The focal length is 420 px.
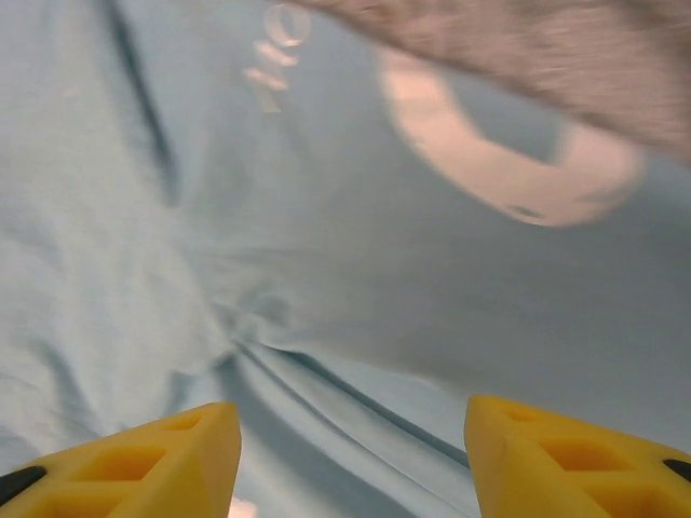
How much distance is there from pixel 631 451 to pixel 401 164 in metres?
0.114

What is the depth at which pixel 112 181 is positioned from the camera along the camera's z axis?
0.180 m

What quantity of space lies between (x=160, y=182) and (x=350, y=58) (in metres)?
0.092

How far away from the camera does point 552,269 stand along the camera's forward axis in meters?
0.143

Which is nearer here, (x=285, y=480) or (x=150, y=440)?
(x=150, y=440)

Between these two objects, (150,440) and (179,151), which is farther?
(179,151)

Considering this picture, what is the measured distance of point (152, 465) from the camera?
0.232 ft

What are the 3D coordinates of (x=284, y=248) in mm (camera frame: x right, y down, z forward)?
(-24, -4, 163)

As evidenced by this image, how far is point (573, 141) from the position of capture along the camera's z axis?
0.143m

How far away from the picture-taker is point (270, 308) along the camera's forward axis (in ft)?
0.537

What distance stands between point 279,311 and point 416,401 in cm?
6.1

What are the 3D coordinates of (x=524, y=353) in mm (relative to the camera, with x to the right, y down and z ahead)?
(61, 32, 143)

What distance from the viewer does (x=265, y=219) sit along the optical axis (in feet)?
0.543

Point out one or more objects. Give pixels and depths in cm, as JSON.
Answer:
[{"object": "light blue t-shirt", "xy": [324, 270], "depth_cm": 16.0}]

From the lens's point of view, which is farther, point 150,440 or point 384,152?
point 384,152

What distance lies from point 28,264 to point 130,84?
93 millimetres

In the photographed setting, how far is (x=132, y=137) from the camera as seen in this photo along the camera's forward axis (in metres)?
0.179

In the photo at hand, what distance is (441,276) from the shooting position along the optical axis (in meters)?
0.150
